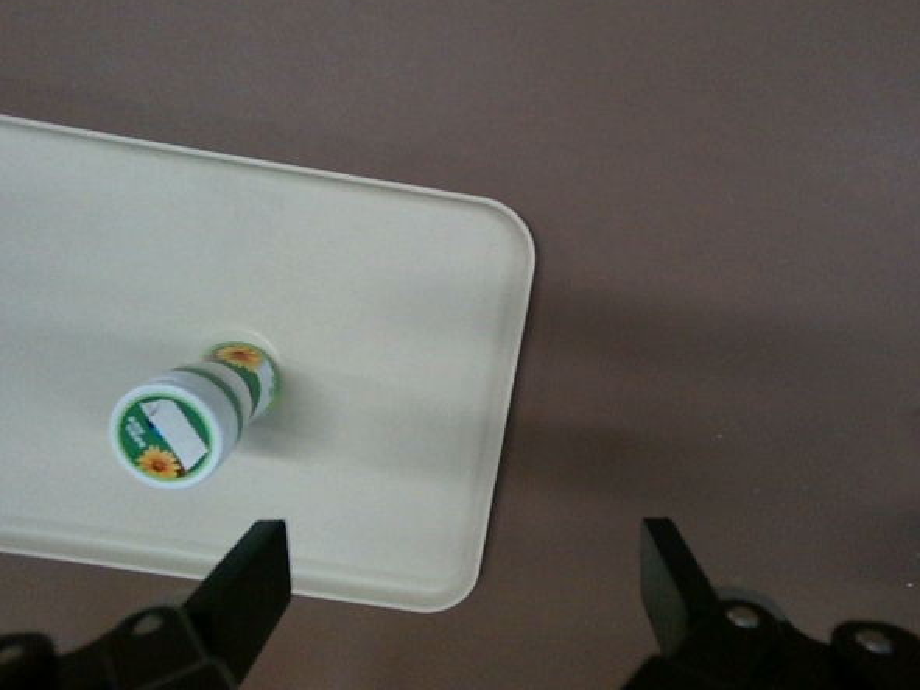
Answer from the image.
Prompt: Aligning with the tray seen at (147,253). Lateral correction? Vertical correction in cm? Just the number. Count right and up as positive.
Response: (-20.1, +6.5)

